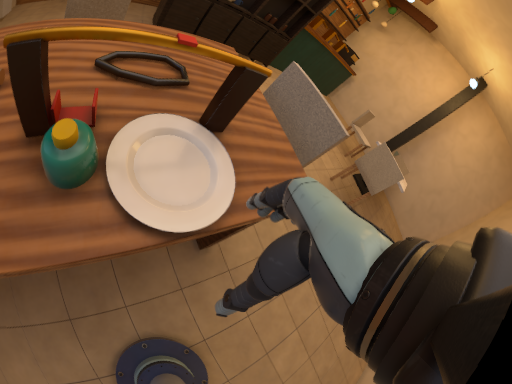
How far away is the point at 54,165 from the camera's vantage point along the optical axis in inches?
6.56

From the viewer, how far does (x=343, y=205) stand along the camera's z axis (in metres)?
0.102

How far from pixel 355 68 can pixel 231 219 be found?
6202 millimetres

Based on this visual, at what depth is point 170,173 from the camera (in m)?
0.338

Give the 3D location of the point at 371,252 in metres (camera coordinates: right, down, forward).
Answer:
(0.046, 0.024, 0.066)

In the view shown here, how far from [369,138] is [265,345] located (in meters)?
5.300

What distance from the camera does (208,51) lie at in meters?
0.251

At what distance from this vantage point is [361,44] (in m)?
4.056

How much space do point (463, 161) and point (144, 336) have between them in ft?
19.863

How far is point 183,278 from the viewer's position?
94.0cm

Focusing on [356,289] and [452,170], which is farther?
[452,170]

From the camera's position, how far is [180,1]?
4.696 ft

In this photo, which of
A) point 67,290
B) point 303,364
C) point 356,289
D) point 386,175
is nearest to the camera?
point 356,289

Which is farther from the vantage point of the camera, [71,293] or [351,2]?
[351,2]

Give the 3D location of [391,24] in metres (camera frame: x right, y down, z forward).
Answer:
(3.903, -4.825, 3.166)

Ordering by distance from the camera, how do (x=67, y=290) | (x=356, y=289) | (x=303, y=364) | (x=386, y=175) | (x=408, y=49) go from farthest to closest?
(x=408, y=49) → (x=386, y=175) → (x=303, y=364) → (x=67, y=290) → (x=356, y=289)

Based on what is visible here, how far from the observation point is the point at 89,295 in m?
0.593

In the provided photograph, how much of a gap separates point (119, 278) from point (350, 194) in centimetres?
296.0

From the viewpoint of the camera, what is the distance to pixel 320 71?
12.842ft

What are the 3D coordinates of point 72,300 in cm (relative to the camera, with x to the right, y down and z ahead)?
(-85.6, 50.6, 52.2)

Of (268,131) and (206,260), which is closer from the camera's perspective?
(268,131)

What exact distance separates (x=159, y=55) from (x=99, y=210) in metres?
0.481

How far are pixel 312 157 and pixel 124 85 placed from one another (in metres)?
0.758
